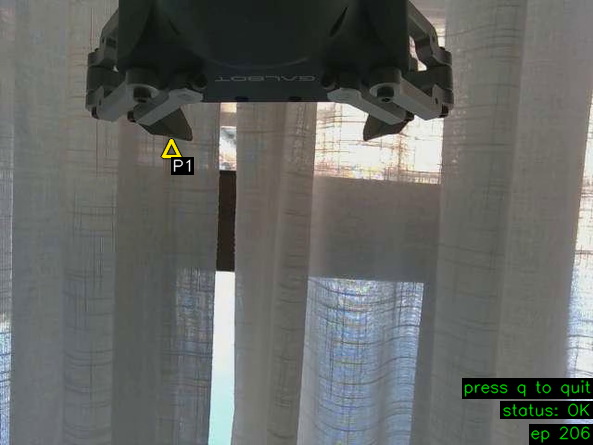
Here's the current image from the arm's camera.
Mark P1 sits 441 millimetres from the camera.
